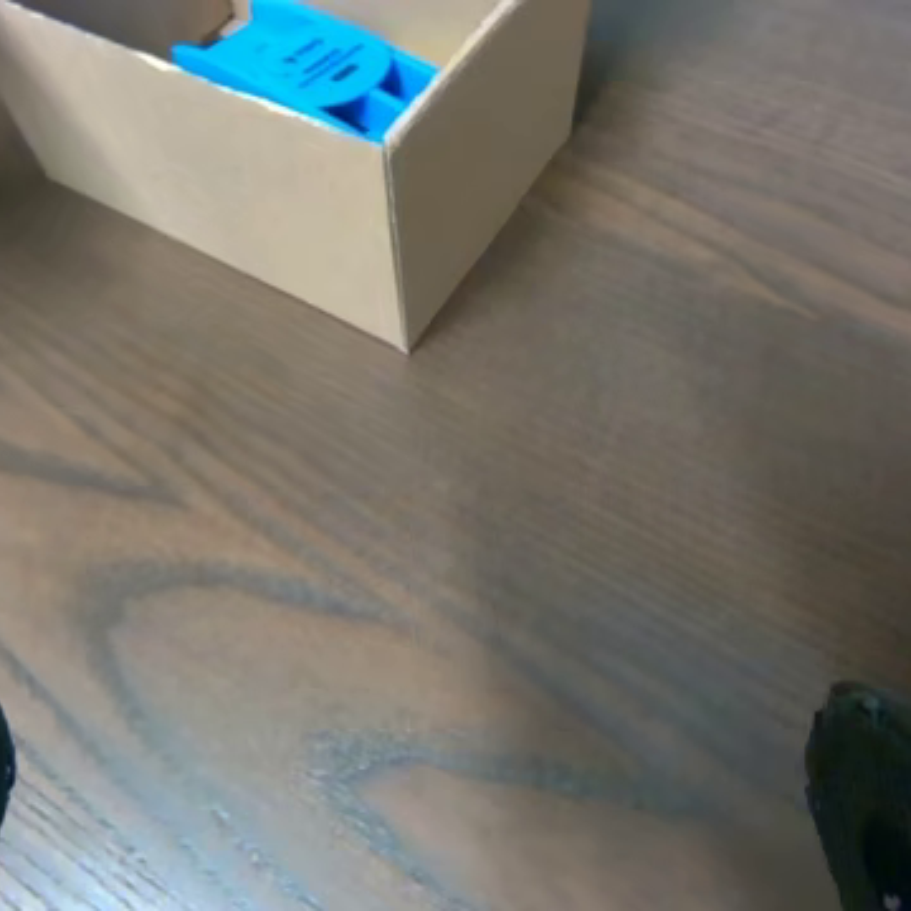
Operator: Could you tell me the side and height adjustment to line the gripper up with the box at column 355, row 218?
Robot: 0.6 inches left; 1.2 inches up
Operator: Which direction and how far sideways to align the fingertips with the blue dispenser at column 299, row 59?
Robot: 1.8 inches left
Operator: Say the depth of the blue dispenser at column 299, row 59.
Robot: 13.6 inches
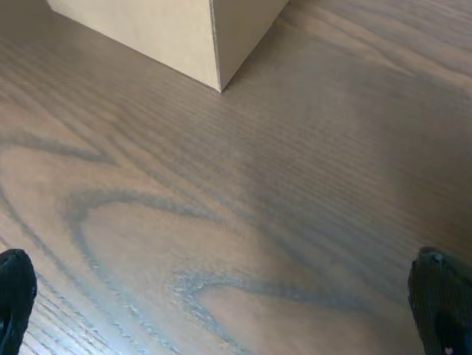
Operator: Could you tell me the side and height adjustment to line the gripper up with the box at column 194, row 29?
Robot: 0.7 inches left; 1.2 inches up
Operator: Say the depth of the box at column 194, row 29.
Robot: 10.2 inches
